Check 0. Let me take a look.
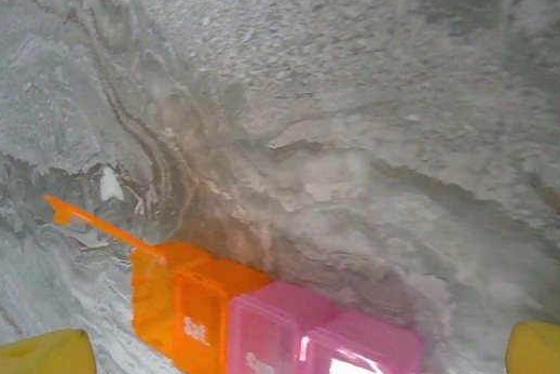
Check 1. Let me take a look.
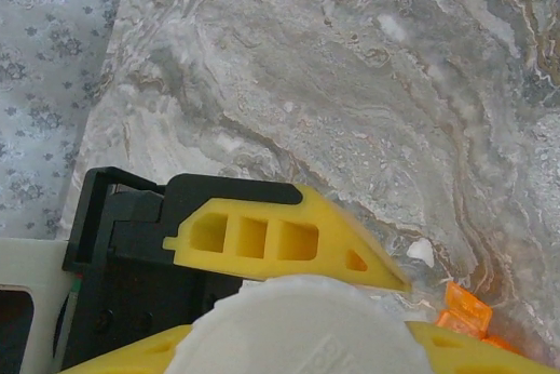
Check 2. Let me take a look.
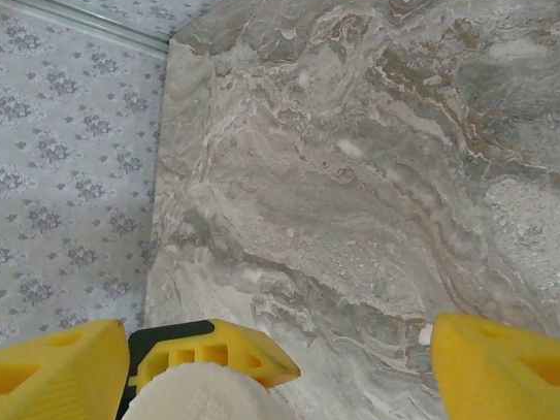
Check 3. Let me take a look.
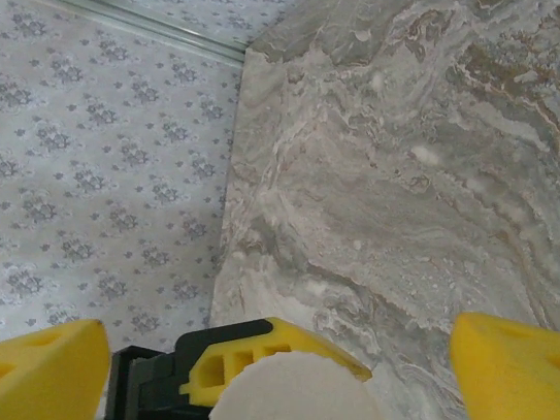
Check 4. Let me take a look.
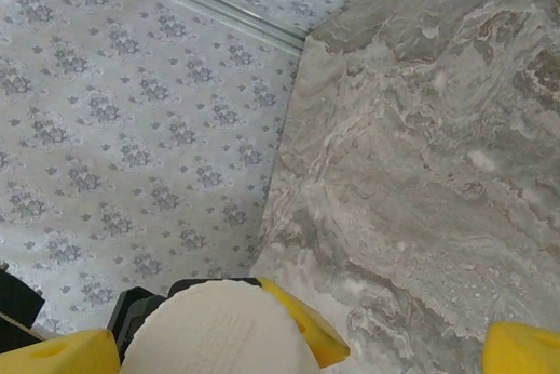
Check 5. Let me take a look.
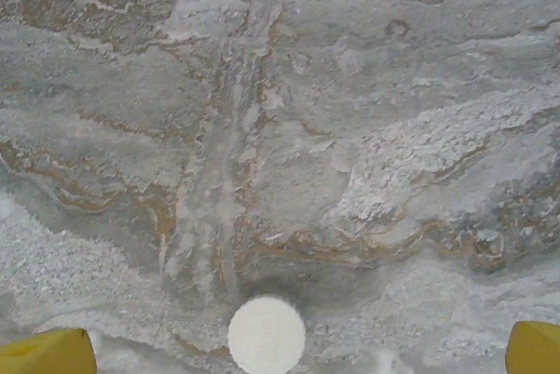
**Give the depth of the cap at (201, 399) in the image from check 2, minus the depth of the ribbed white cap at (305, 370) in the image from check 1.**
5 cm.

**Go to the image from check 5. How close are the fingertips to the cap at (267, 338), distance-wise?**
13 cm.

